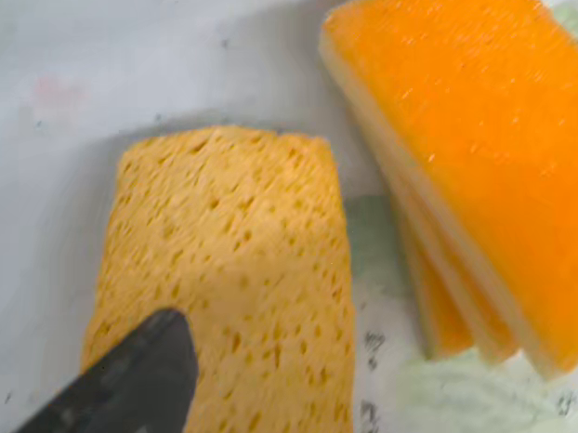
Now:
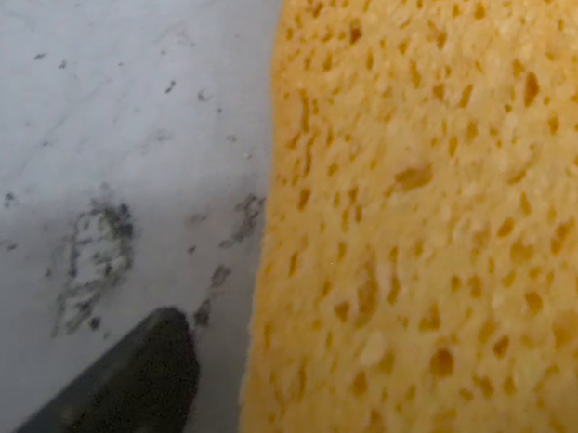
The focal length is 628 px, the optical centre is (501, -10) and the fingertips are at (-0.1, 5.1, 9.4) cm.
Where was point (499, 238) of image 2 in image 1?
[218, 432]
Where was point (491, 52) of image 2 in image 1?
[212, 326]
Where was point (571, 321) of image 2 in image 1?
out of view
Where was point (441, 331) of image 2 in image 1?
out of view
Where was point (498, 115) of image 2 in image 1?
[216, 362]
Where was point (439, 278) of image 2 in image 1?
out of view
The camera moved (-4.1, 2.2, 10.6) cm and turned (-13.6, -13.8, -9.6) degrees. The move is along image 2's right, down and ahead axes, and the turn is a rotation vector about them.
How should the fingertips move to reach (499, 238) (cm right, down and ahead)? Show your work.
Same point in image 1: (218, 432)
Lens distortion: small
Without the rotation = (218, 432) rotated by (13.6, 13.8, 9.6) degrees = (361, 184)
Disparity in x = 361 - 499 = -138 px
Pixels from centre = 361 - 501 = -140 px
Depth = (focal length * move right - pixels from centre * move ahead) / disparity = (628 * (-4.1) - (-140) * 10.6) / (-138) = (-2574.8 - (-1484)) / (-138) = -1090.8 / (-138) = 7.9 cm
Right of the camera ≈ 0.0 cm
Down from the camera ≈ 2.9 cm
From the fingertips = (right, down, depth) - fingertips = (0.0, 2.9, 7.9) - (-0.1, 5.1, 9.4) = (0.1, -2.2, -1.5) cm
If I closed now, would that point be between the fingertips? no
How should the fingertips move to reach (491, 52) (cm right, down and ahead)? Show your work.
Same point in image 1: (212, 326)
Lens distortion: small
Without the rotation = (212, 326) rotated by (13.6, 13.8, 9.6) degrees = (363, 103)
Disparity in x = 363 - 491 = -128 px
Pixels from centre = 363 - 501 = -138 px
Depth = (focal length * move right - pixels from centre * move ahead) / disparity = (628 * (-4.1) - (-138) * 10.6) / (-128) = (-2574.8 - (-1462.8)) / (-128) = -1112 / (-128) = 8.7 cm
Right of the camera = (x - centre x) * depth / focal length = (491 - 501) * 8.7 / 628 = -0.1 cm
Down from the camera = (y - centre y) * depth / focal length = (52 - (-10)) * 8.7 / 628 = 0.9 cm
From the fingertips = (right, down, depth) - fingertips = (-0.1, 0.9, 8.7) - (-0.1, 5.1, 9.4) = (0.0, -4.2, -0.7) cm
If I closed now, would that point be between the fingertips? no
